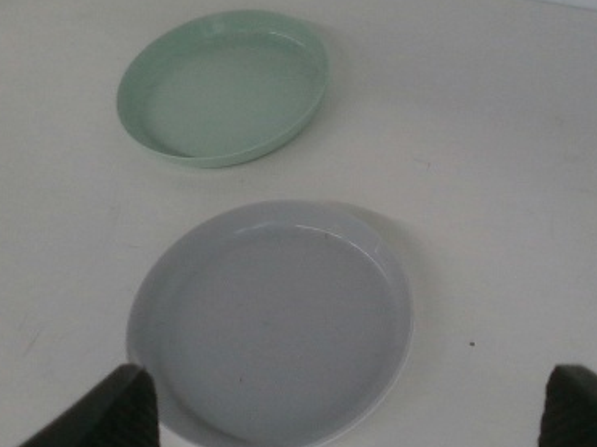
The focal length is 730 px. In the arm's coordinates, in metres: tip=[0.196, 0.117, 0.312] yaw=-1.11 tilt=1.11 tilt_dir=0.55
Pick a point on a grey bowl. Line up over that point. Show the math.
Grey bowl: pixel (275, 322)
Where the gripper would land: below the image
Offset right in the image ≈ -0.079 m
Offset up in the image ≈ 0.219 m
Image right, in the arm's axes = (cos(yaw), sin(yaw)) = (cos(-1.11), sin(-1.11)) = (0.445, -0.896)
Image up, in the arm's axes = (-sin(yaw), cos(yaw)) = (0.896, 0.445)
Move = offset right × image right + offset up × image up = -0.079 × (0.445, -0.896) + 0.219 × (0.896, 0.445) = (0.161, 0.168) m
Goal = tip + move = (0.196, 0.117) + (0.161, 0.168) = (0.357, 0.285) m
Length of the move = √(0.161² + 0.168²) = 0.233 m
Lined up before the move (within 0.02 m)? 0.233 ≥ 0.02, so no
